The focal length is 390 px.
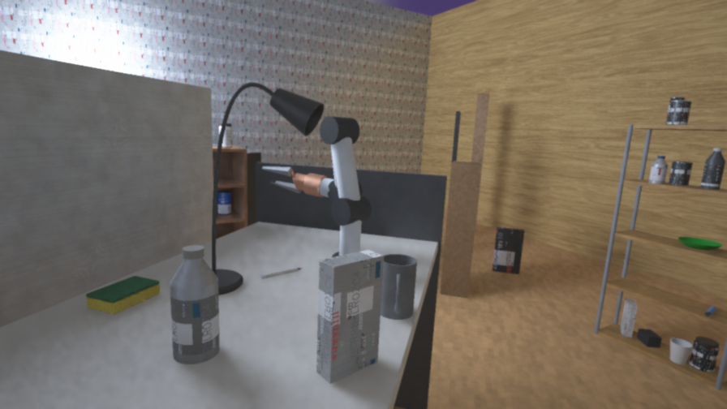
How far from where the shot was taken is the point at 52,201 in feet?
3.075

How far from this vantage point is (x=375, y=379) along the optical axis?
57.6 cm

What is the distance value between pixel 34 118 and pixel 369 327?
0.884 meters

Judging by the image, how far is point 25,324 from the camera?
0.682 metres

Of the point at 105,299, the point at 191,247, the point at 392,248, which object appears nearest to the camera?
the point at 191,247

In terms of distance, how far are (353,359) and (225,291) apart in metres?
0.378

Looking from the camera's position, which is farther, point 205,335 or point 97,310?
point 97,310

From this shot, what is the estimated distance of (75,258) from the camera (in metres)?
1.006

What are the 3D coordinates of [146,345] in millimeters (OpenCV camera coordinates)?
(-350, 227, 635)

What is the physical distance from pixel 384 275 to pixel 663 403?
5.031ft

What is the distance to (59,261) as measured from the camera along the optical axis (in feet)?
3.176

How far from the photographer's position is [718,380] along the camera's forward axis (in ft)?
5.429

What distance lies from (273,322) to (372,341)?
21.9 centimetres

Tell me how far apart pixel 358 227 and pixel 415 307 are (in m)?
0.261

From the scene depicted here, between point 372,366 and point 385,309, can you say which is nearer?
point 372,366

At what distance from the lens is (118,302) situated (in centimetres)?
73.3

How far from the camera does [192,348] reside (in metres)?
0.586

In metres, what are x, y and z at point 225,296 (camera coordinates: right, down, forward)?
(-0.291, 0.193, 0.828)

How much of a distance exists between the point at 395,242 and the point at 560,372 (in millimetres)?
1063

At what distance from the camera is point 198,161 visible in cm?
143.3

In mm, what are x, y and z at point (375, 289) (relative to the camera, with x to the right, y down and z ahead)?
(18, 126, 587)

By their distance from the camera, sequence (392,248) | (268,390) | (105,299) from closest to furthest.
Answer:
(268,390), (105,299), (392,248)
